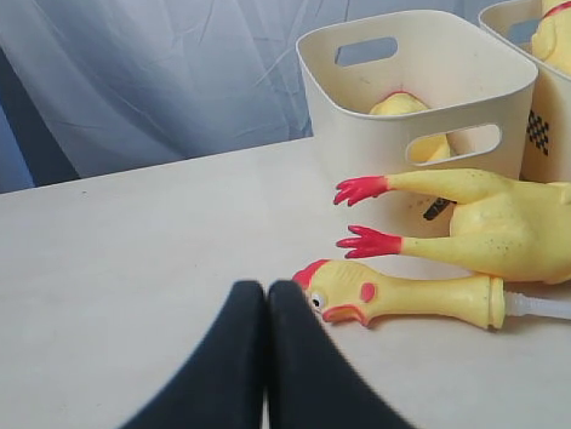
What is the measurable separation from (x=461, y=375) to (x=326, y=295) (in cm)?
11.4

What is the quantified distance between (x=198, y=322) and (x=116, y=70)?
1.740 feet

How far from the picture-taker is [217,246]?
60.0 cm

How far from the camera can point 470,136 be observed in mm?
638

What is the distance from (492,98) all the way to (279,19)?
422 millimetres

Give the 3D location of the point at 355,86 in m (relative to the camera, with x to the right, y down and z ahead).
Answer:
(0.084, -0.153, 0.706)

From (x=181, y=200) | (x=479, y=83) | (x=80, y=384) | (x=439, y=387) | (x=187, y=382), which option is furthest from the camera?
(x=181, y=200)

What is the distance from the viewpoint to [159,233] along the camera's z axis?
0.632m

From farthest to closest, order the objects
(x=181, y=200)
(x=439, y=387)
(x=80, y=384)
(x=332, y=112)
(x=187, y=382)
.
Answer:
(x=181, y=200)
(x=332, y=112)
(x=80, y=384)
(x=439, y=387)
(x=187, y=382)

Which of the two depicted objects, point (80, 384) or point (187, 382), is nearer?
point (187, 382)

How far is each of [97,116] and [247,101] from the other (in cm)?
28.0

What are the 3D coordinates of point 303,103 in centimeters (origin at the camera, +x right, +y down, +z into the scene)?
(2.8, -16.9, 89.7)

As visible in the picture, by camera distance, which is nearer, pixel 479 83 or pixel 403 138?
pixel 403 138

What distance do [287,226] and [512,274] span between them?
226mm

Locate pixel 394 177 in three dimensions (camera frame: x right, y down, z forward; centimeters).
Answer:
(8.8, -3.0, 48.4)

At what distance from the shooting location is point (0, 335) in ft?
1.762

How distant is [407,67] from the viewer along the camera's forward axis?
0.702 metres

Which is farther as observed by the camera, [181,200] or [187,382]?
[181,200]

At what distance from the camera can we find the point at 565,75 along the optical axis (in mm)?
500

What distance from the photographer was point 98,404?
463 millimetres

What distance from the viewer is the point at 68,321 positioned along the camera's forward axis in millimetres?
541

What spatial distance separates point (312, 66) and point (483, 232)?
287mm

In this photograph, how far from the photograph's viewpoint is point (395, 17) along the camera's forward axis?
26.46 inches
